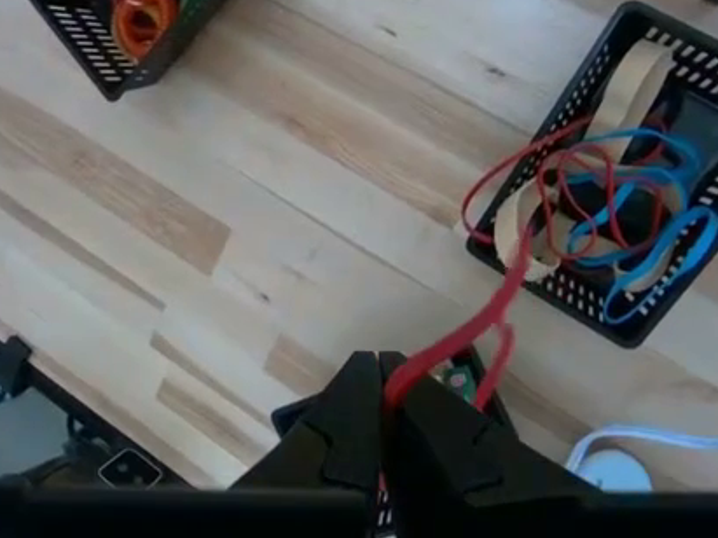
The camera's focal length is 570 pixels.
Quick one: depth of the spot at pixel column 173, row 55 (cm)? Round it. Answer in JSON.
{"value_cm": 42}
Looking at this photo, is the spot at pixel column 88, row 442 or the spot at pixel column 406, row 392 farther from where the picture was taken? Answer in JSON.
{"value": "spot at pixel column 88, row 442"}
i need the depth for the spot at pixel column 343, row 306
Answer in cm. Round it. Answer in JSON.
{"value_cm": 43}
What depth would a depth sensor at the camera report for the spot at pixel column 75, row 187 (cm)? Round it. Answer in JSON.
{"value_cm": 48}
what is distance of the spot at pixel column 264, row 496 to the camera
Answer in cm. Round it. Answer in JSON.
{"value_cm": 3}
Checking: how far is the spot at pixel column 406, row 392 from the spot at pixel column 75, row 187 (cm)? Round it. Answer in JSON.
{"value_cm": 47}
